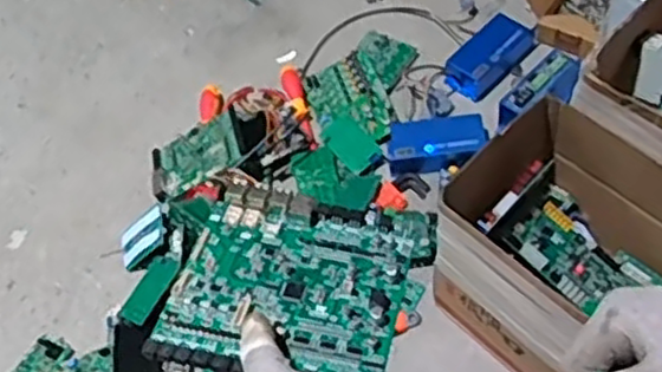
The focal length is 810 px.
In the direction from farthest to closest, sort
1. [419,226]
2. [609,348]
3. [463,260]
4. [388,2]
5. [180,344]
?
[388,2] → [419,226] → [463,260] → [180,344] → [609,348]

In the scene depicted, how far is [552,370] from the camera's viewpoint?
0.945 metres

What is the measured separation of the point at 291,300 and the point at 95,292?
2.436ft

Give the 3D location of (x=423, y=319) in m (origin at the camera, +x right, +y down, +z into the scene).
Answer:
(0.131, 0.188, 1.124)

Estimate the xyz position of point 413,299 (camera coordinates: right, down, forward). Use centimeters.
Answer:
(11.7, 16.2, 113.8)

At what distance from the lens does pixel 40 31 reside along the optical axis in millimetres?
1576

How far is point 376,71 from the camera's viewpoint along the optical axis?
1375 millimetres

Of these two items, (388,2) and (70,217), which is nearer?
(70,217)

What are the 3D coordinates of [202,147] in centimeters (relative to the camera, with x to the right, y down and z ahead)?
(-20.1, -6.1, 129.3)

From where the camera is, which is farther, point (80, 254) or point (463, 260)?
point (80, 254)

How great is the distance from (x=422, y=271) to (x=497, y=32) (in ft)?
1.504

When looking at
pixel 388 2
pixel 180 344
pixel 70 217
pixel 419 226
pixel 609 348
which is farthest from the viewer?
pixel 388 2

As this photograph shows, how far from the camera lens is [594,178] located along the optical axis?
3.392 ft

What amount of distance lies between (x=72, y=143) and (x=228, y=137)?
31.7 centimetres

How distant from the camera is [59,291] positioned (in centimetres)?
123.2

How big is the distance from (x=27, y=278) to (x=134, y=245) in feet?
0.563

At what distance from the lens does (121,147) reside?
4.616ft

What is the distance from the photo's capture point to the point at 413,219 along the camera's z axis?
1.202 m

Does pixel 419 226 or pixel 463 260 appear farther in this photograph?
pixel 419 226

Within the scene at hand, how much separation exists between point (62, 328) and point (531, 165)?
707 mm

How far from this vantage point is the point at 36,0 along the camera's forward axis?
1626mm

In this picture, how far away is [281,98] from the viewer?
1365 mm

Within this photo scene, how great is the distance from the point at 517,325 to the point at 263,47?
76.8 cm
